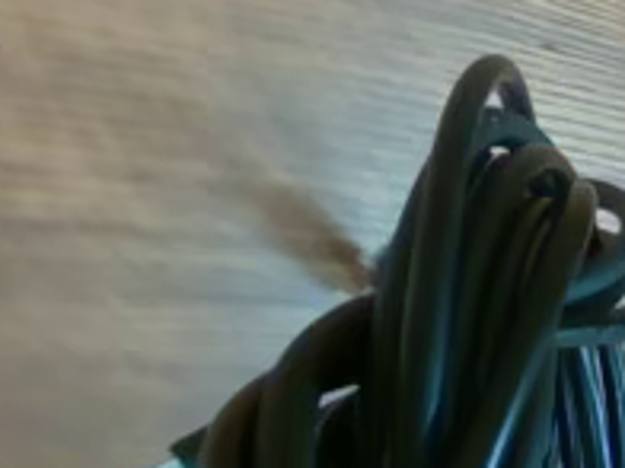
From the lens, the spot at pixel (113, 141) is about 202 millimeters away.
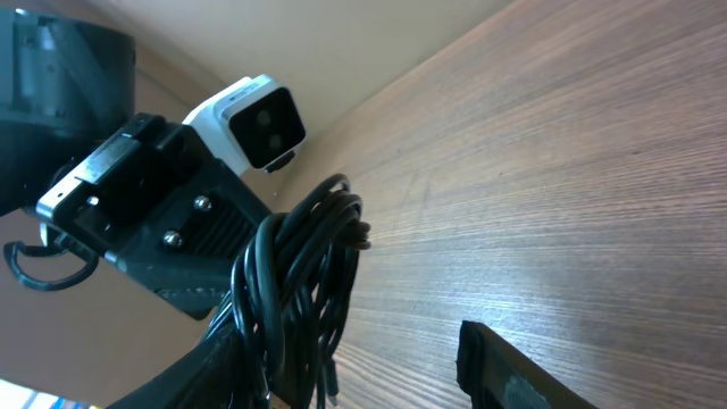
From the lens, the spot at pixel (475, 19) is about 581 millimeters away.
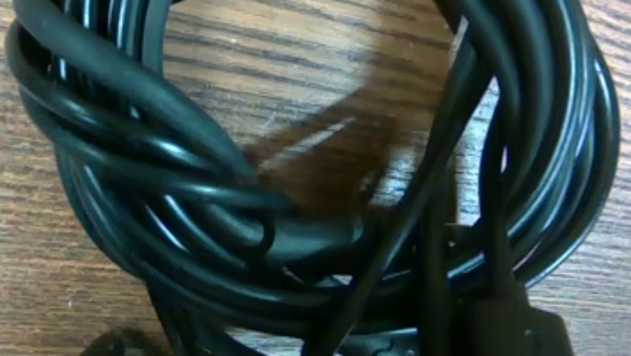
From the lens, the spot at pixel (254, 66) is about 95 millimeters away.
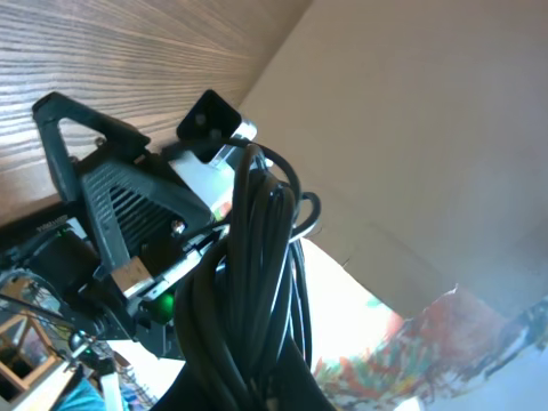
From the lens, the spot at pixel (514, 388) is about 2557 millimeters away.
